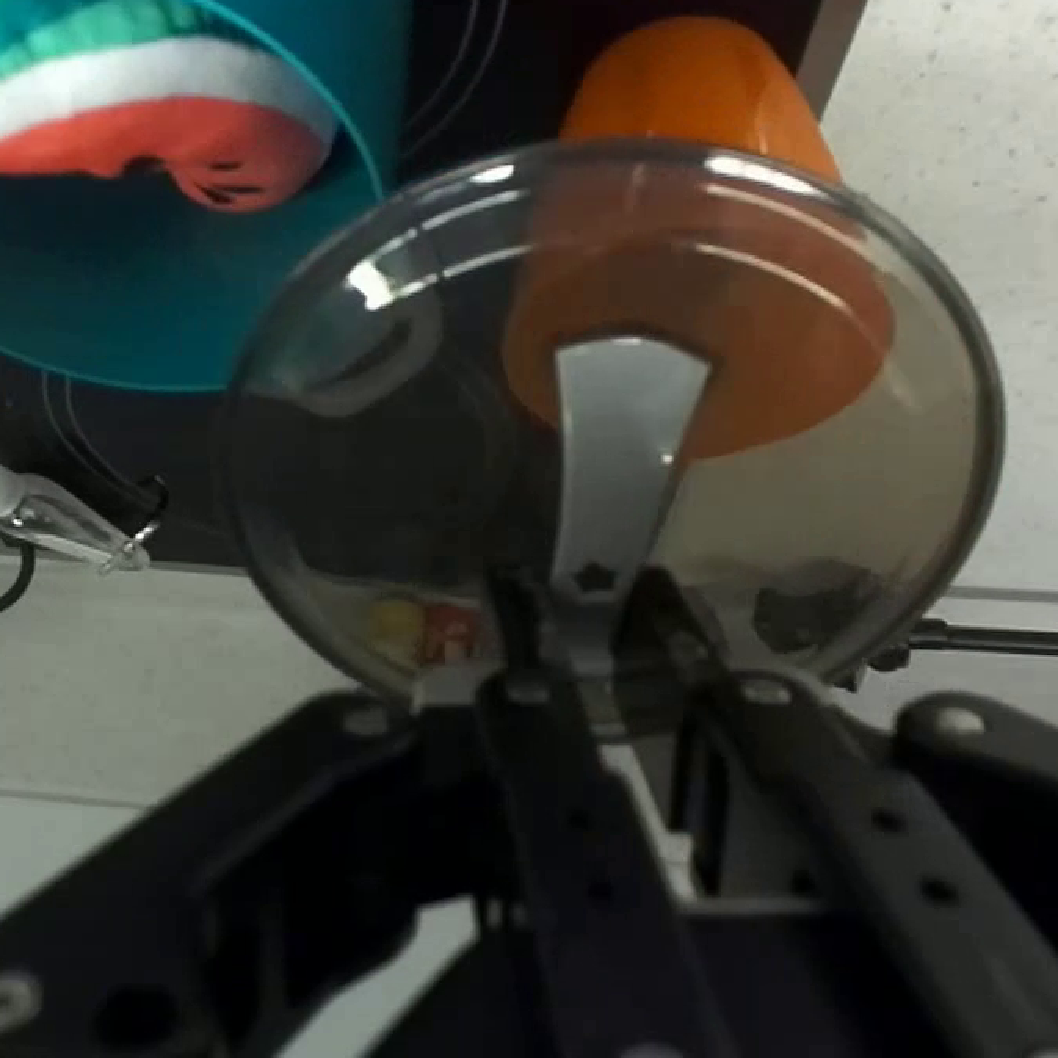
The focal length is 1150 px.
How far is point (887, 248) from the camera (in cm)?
13.9
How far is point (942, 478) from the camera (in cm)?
15.8
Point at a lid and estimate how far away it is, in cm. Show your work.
Position in the image: (618, 362)
Edges: (223, 430), (999, 396)
Size in pixels = sqrt((999 - 223)**2 + (430 - 396)**2) = 777 px
Physical size ~ 10.3 cm
Distance = focal length * physical size / size in pixels = 1150 * 10.3 / 777 = 15.2 cm
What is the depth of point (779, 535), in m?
0.17
